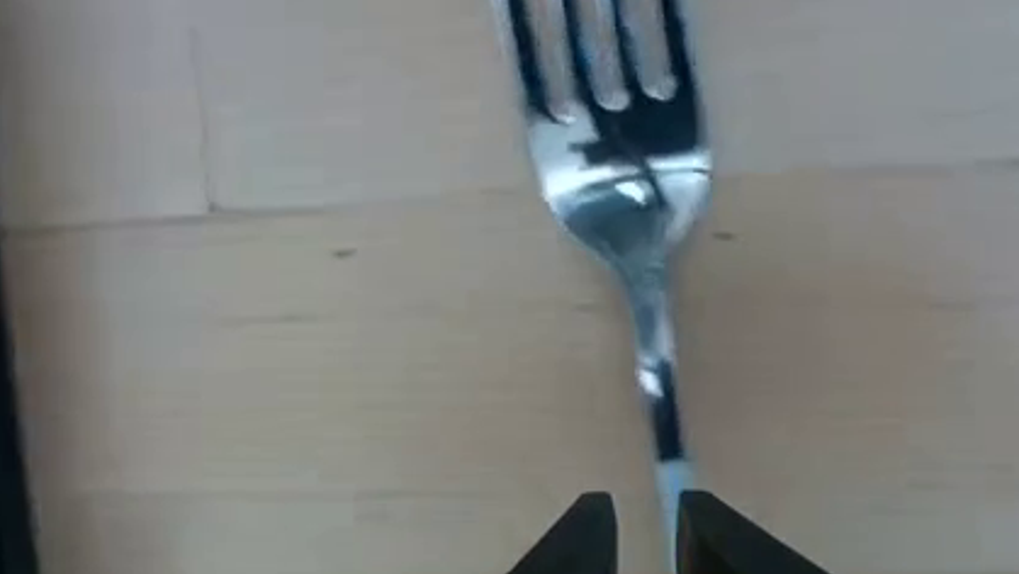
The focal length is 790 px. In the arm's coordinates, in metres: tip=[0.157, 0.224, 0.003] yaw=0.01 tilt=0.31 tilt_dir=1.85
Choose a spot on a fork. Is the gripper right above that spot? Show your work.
Fork: pixel (618, 147)
Where the gripper would land: (636, 512)
Gap right in the picture ≈ -0.002 m
Gap up in the picture ≈ 0.055 m
Picture right, in the arm's axes = (cos(yaw), sin(yaw)) = (cos(0.01), sin(0.01)) = (1.000, 0.010)
Picture up, in the arm's axes = (-sin(yaw), cos(yaw)) = (-0.010, 1.000)
Move = gap right × picture right + gap up × picture up = -0.002 × (1.000, 0.010) + 0.055 × (-0.010, 1.000) = (-0.003, 0.055) m
Target = tip + move = (0.157, 0.224) + (-0.003, 0.055) = (0.154, 0.279) m
Length of the move = √((-0.003)² + 0.055²) = 0.055 m
Lined up (within 0.02 m)? 0.055 ≥ 0.02, so no
